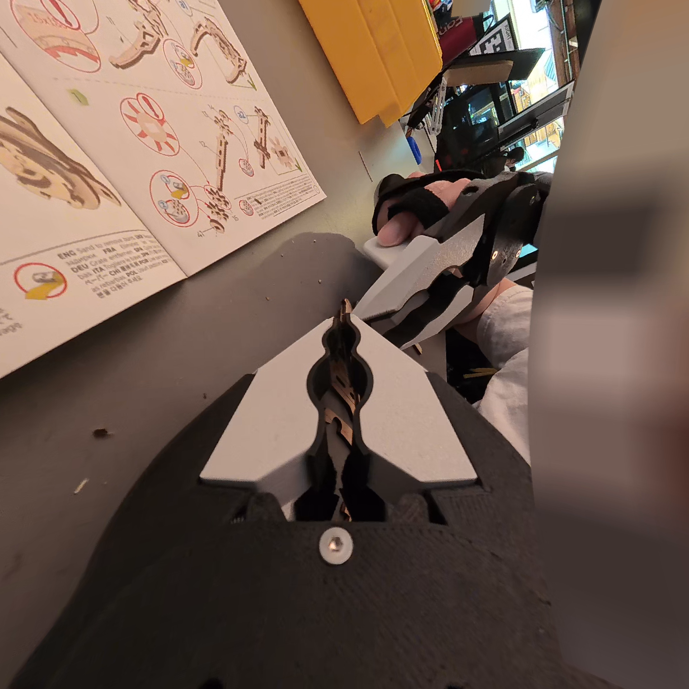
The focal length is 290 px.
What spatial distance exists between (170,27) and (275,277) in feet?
0.43

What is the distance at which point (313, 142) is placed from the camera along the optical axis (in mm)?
243

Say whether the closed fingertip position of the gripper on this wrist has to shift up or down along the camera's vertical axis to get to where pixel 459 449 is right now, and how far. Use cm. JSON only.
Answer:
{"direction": "down", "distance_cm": 4.0}

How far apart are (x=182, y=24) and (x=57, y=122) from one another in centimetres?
11.3

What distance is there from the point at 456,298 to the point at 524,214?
72 mm

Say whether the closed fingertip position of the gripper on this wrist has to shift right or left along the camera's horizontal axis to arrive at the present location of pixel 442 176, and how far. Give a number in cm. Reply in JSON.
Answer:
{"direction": "right", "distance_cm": 7.4}

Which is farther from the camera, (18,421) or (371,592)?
(18,421)

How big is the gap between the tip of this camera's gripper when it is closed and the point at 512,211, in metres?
0.13

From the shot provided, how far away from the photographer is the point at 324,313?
0.633 feet

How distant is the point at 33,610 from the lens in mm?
66

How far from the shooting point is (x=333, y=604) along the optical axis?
4.4 centimetres

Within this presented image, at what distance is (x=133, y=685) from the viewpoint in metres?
0.04

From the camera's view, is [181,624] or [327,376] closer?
[181,624]

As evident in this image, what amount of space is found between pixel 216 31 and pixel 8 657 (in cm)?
27.9

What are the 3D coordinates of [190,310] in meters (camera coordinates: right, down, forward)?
(-0.062, -0.013, 0.116)

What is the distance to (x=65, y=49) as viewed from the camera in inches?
3.95

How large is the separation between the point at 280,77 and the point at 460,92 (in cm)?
249.8

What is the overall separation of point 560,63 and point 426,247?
7.02m

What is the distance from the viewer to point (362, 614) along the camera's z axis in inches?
1.68

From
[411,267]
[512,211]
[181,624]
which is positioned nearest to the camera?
[181,624]

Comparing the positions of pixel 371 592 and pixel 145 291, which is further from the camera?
pixel 145 291

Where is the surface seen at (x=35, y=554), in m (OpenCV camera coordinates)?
(-0.073, 0.050, 0.069)

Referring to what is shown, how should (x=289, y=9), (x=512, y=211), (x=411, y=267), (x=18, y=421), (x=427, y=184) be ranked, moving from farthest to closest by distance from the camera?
(x=289, y=9), (x=427, y=184), (x=512, y=211), (x=411, y=267), (x=18, y=421)

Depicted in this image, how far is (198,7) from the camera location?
166mm

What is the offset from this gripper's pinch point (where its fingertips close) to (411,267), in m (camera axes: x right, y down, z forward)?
(0.037, -0.028, 0.008)

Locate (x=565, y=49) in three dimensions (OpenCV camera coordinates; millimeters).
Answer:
(3395, -4523, 4435)

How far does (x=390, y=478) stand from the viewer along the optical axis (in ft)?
0.22
